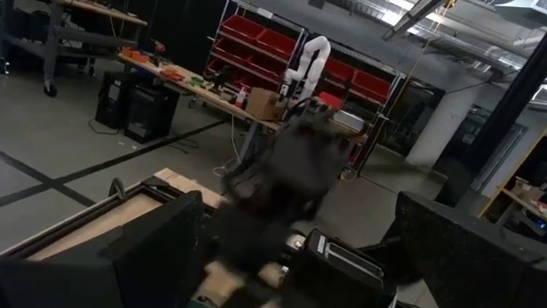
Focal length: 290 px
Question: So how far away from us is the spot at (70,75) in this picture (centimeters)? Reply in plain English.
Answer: The estimated depth of the spot at (70,75) from the camera is 392.1 centimeters.

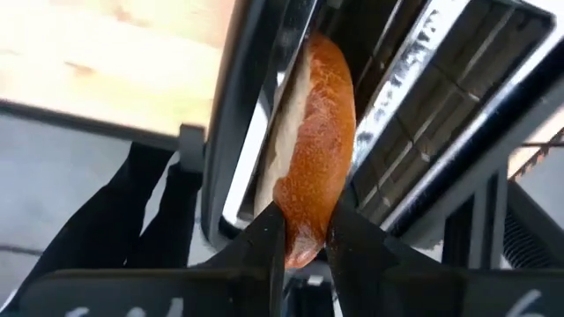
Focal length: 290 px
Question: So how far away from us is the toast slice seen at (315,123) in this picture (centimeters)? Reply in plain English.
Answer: The estimated depth of the toast slice seen at (315,123) from the camera is 8.8 centimeters.

